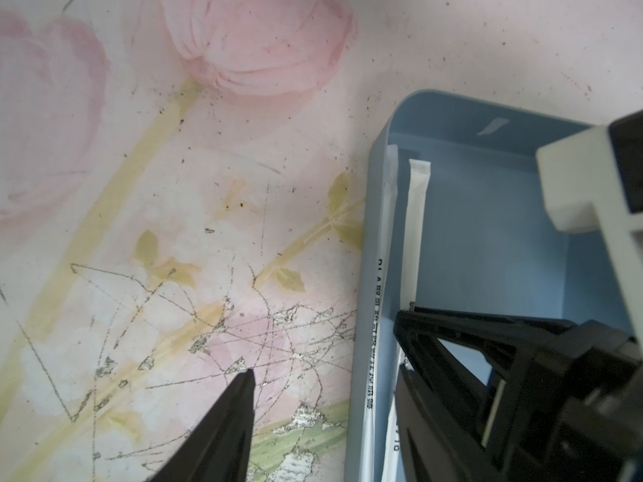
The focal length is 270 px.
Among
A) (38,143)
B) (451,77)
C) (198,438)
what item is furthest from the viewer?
(451,77)

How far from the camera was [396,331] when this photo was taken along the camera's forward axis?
163 mm

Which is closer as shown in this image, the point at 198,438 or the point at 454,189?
the point at 198,438

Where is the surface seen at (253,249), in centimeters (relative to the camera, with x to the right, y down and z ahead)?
(-4.1, 0.5, 16.5)

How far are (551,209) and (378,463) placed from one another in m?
0.17

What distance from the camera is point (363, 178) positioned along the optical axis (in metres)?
0.18

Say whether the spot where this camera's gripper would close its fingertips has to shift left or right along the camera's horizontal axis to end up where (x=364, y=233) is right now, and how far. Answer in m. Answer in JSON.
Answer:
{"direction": "right", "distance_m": 0.026}

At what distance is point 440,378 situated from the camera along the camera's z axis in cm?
13.1

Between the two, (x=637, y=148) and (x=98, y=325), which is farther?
(x=98, y=325)

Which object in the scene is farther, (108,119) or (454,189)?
(454,189)

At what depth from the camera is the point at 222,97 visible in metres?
0.16

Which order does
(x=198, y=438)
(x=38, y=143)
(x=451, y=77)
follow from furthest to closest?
(x=451, y=77) → (x=38, y=143) → (x=198, y=438)

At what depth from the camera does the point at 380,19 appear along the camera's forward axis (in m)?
0.18

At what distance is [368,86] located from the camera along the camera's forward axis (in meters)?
0.18

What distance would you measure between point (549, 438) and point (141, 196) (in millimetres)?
206

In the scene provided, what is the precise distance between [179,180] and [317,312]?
0.11 m

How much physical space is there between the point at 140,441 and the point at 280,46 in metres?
0.23

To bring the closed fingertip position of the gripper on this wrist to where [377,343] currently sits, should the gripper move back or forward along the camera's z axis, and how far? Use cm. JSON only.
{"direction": "forward", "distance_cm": 7.3}

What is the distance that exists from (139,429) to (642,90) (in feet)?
1.46

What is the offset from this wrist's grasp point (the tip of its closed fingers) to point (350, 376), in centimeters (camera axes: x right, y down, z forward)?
(1.7, 3.4, 8.1)

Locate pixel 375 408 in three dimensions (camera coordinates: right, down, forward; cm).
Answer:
(3.5, 10.1, 17.5)

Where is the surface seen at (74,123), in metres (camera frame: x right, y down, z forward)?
(-0.132, -0.059, 0.146)

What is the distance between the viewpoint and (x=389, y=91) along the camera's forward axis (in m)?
0.18

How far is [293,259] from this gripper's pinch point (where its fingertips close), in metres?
0.09

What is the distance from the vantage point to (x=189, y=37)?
155 mm

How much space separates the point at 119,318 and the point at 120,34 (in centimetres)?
14.7

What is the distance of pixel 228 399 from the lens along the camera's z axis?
80 mm
